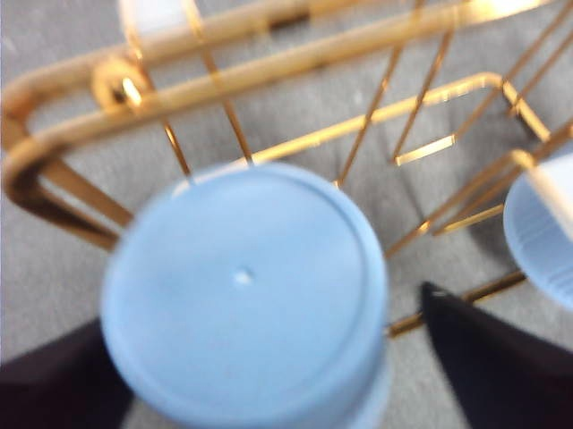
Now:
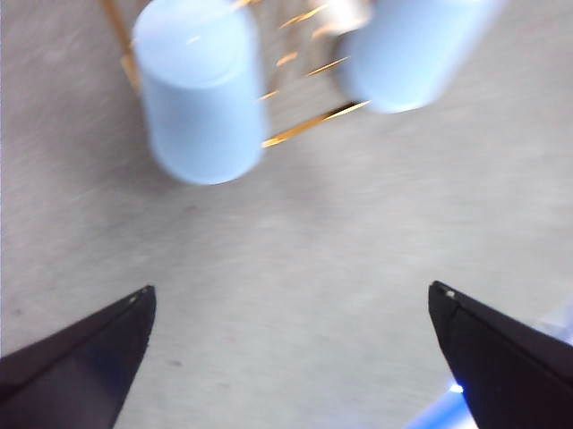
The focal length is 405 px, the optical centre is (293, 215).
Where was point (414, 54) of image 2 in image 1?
out of view
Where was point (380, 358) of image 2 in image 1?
out of view
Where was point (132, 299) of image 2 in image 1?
on the gripper
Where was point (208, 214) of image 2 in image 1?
out of view
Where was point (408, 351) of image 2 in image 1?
out of view
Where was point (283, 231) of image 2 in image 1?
out of view
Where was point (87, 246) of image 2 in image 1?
out of view
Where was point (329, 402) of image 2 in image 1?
out of view
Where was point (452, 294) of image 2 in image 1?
on the gripper
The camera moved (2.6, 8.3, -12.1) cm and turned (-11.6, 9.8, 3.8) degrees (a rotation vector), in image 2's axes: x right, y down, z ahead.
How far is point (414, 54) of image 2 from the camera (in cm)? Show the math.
In image 1: out of view, so can't triangulate
Depth ≈ 27.9 cm
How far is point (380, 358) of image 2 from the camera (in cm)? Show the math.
In image 1: out of view, so can't triangulate
Depth ≈ 34.2 cm
